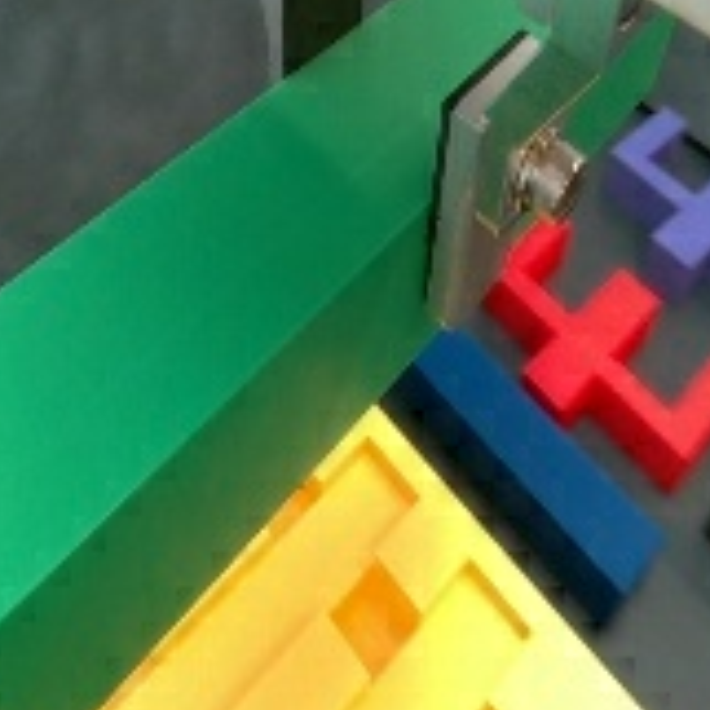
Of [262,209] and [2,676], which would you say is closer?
[2,676]

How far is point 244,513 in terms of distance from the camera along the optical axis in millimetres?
137

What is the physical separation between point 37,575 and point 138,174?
364 millimetres

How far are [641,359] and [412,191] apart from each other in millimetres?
371

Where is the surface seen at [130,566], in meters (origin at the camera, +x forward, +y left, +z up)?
(0.113, 0.037, -0.026)

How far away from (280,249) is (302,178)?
1.5cm

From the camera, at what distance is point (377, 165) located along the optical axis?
14.4 centimetres

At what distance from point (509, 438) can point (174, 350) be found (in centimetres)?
29.9

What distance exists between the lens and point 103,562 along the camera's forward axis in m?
0.107

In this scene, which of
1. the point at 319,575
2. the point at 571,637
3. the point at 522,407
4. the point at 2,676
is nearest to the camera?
the point at 2,676

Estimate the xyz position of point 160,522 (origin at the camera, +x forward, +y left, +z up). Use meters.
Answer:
(0.114, 0.032, -0.021)

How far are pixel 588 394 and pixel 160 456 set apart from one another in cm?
36.9

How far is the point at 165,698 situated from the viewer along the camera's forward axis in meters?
0.315

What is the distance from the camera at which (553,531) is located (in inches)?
14.68

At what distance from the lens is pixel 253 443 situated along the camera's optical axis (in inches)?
4.98

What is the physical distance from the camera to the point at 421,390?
0.425 m

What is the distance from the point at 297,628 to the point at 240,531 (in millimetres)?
205

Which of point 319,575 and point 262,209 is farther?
point 319,575

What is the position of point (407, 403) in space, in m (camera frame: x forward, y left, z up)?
(0.446, -0.034, -0.023)

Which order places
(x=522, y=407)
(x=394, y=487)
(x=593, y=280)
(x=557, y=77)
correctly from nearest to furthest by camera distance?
(x=557, y=77), (x=394, y=487), (x=522, y=407), (x=593, y=280)

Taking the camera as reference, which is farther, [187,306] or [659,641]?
[659,641]

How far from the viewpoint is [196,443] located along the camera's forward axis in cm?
11.2

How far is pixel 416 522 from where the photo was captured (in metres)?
0.347
